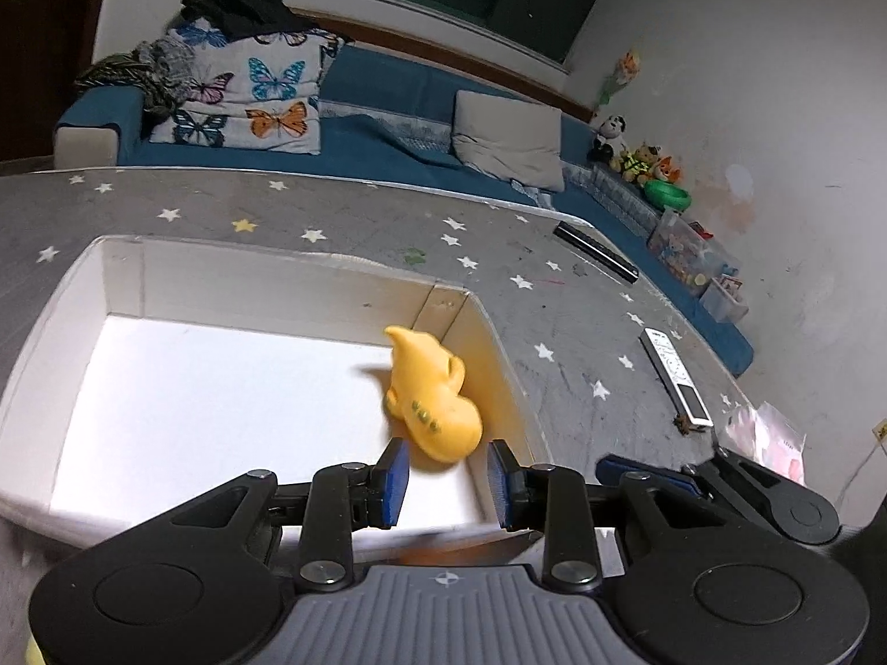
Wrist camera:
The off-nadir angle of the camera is 53°.
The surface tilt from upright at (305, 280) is 4°.
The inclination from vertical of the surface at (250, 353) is 88°.
